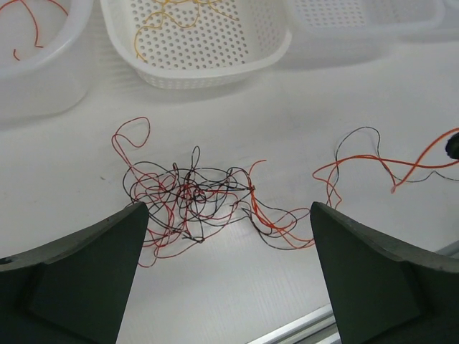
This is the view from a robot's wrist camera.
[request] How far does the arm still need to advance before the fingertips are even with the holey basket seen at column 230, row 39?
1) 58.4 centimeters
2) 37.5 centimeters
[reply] 2
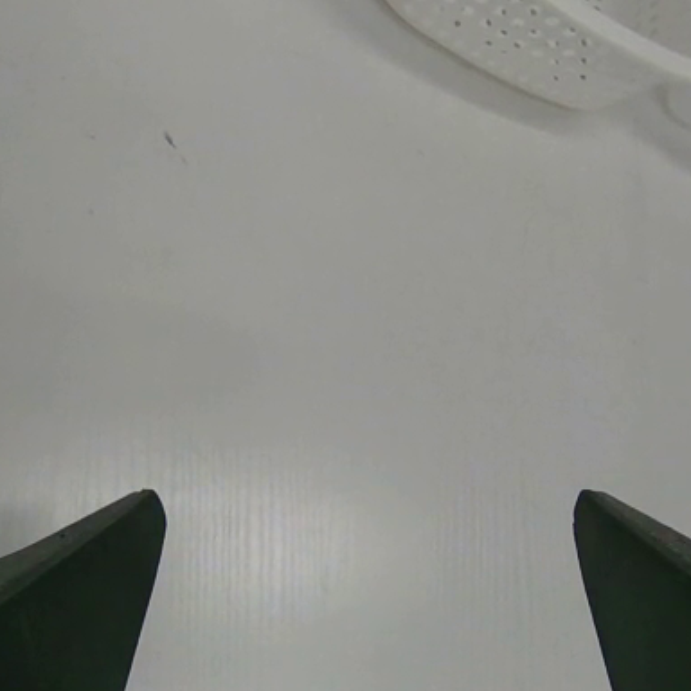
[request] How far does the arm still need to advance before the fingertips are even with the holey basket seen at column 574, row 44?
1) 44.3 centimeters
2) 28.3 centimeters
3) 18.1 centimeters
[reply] 2
